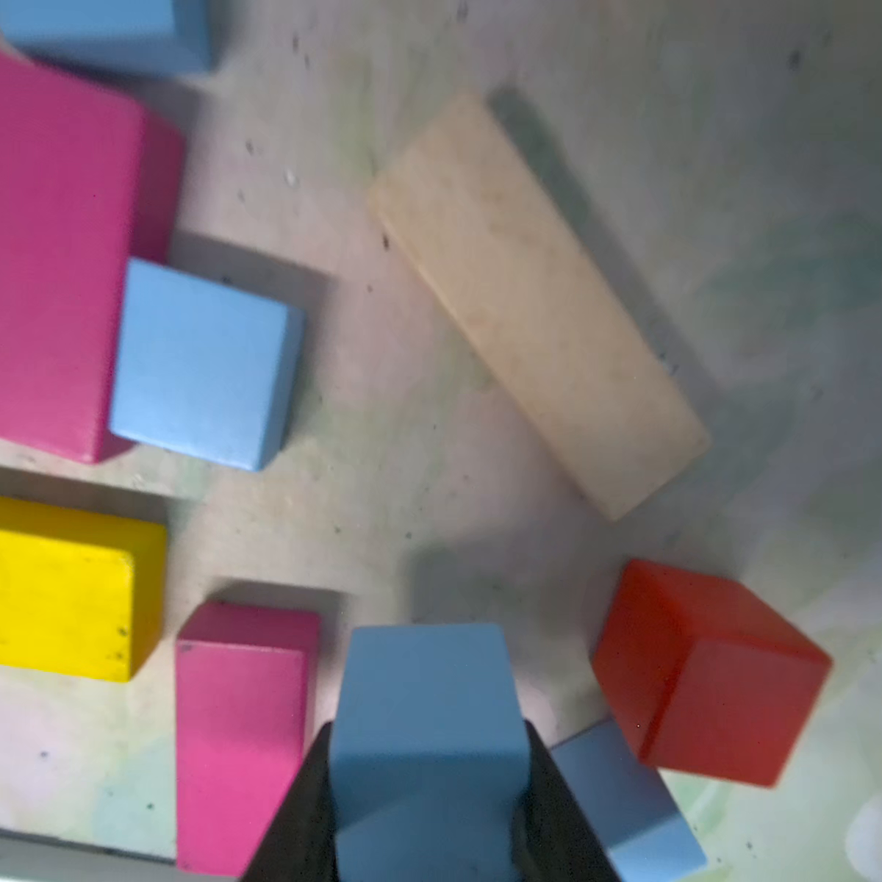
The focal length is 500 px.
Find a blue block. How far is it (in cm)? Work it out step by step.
Location: (206, 350)
Opposite edges: (178, 452), (222, 286)
Span in pixels = sqrt((222 - 178)^2 + (452 - 286)^2) = 172 px
Real span ≈ 3.0 cm
Distance = focal length * real span / span in pixels = 500 * 3.0 / 172 = 8.7 cm
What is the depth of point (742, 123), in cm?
9.5
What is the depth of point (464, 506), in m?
0.11
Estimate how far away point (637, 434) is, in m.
0.09
